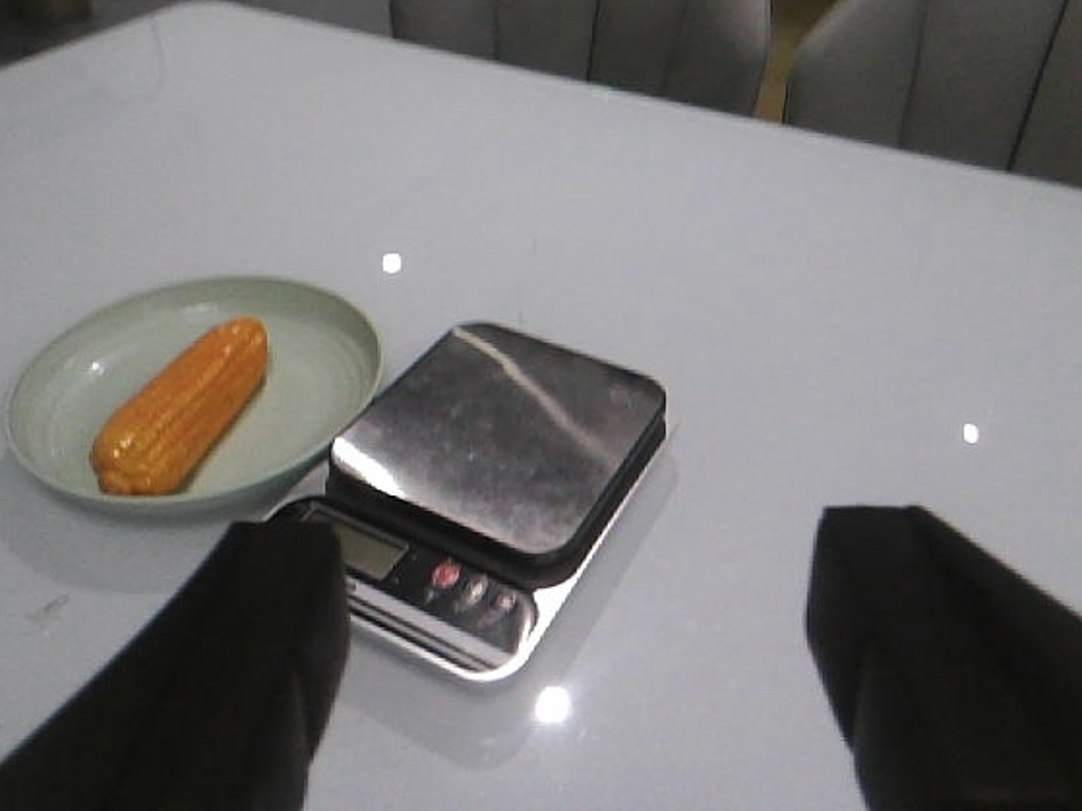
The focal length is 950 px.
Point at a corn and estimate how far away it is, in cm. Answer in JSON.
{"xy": [155, 442], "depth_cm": 46.5}
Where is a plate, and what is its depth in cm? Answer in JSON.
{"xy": [322, 376], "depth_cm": 56.2}
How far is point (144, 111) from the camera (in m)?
0.890
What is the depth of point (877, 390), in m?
0.578
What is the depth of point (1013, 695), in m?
0.080
